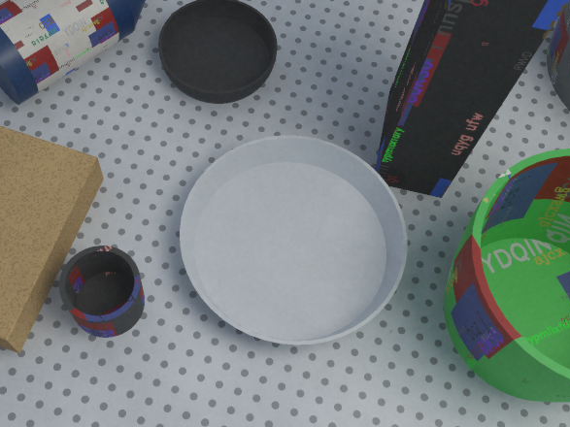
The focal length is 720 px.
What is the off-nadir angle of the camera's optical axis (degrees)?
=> 26 degrees
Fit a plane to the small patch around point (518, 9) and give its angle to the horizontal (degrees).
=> 90 degrees
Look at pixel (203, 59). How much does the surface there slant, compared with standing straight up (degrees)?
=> 90 degrees
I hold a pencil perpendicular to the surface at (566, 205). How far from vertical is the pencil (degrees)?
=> 82 degrees
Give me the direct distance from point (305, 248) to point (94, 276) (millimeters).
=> 141 mm
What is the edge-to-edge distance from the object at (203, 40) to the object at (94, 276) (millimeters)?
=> 138 mm
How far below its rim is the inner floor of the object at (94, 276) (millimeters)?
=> 35 mm
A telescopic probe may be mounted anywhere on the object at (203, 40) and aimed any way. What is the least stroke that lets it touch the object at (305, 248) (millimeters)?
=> 45 mm
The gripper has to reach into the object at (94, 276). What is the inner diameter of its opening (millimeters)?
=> 41 mm
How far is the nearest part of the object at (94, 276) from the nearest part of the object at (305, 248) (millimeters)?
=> 28 mm
